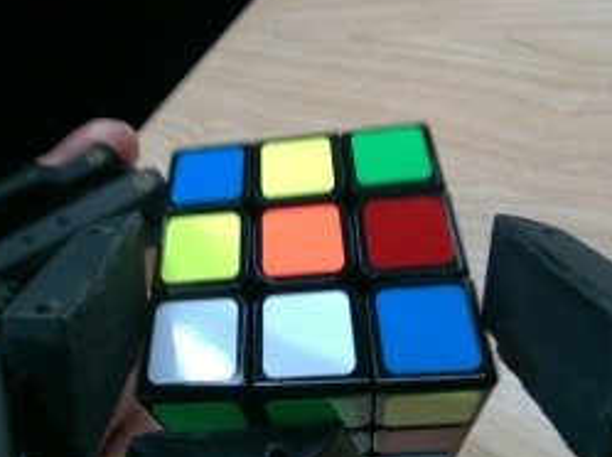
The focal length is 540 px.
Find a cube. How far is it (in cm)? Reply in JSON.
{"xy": [310, 273], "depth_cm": 10.2}
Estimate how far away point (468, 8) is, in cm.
33.0
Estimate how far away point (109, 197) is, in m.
0.14
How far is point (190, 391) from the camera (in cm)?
9.1
